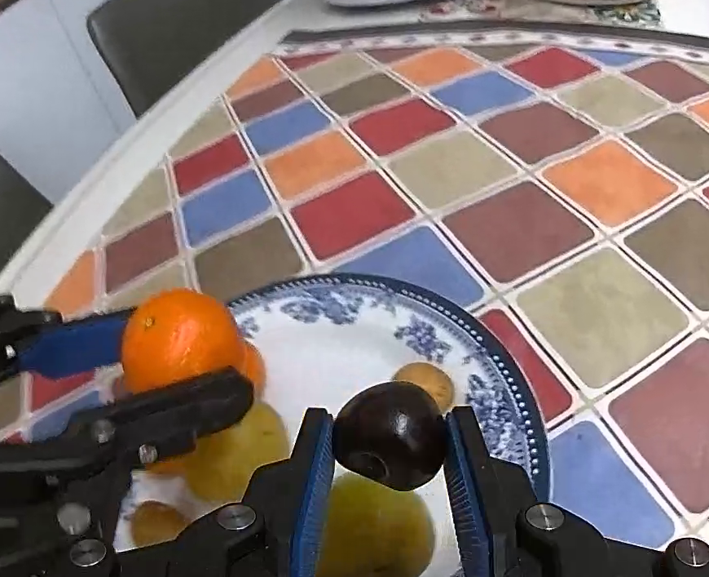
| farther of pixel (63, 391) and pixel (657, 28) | pixel (657, 28) |
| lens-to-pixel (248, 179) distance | 38.4 cm |
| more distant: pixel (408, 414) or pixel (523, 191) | pixel (523, 191) |
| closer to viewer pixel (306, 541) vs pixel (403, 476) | pixel (306, 541) |
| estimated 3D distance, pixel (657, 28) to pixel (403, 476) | 53.8 cm |
